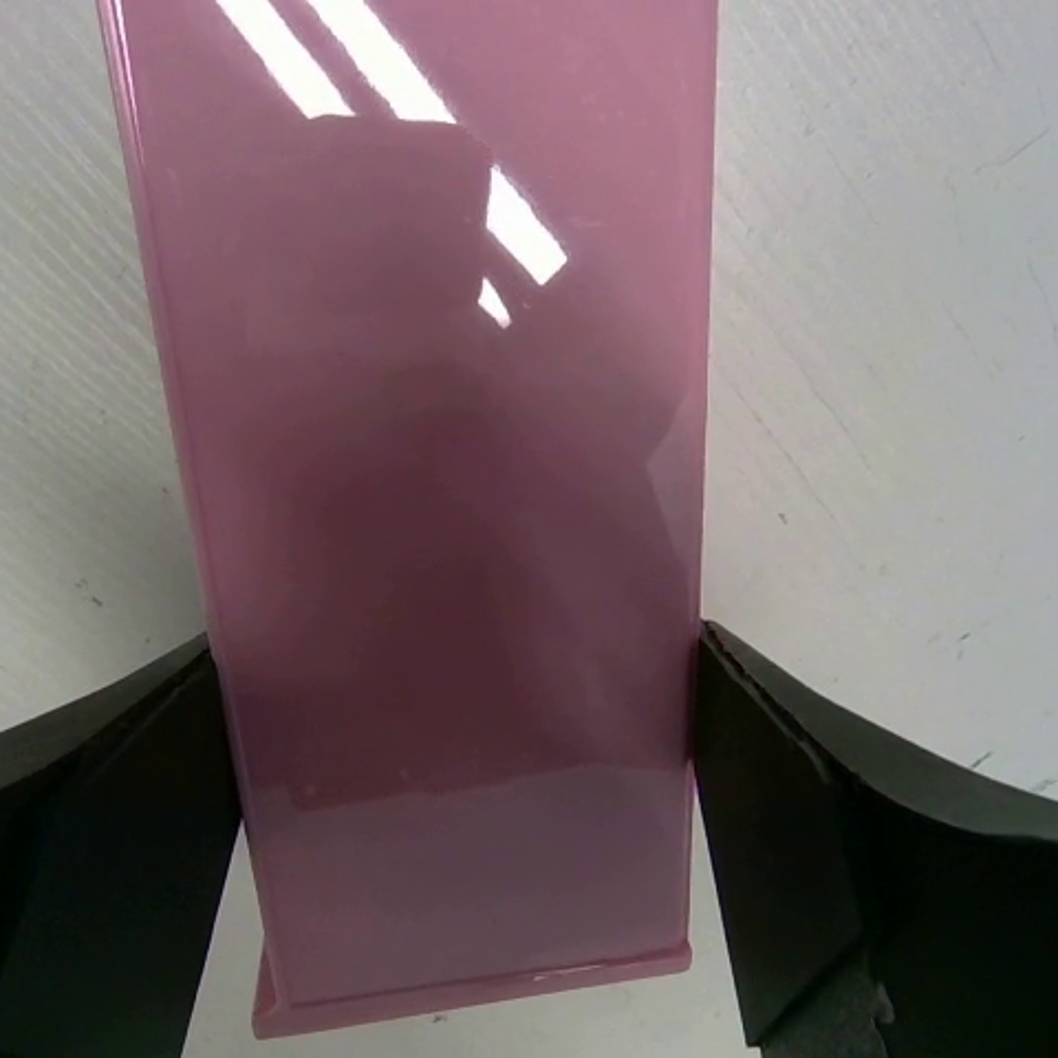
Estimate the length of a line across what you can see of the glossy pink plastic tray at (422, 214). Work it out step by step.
Actual span ≈ 7.0 cm
Edges: (192, 517), (699, 517)
Span in the image = 699 - 192 = 507 px
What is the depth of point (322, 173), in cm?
10.1
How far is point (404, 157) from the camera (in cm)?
10.2
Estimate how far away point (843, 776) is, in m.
0.082
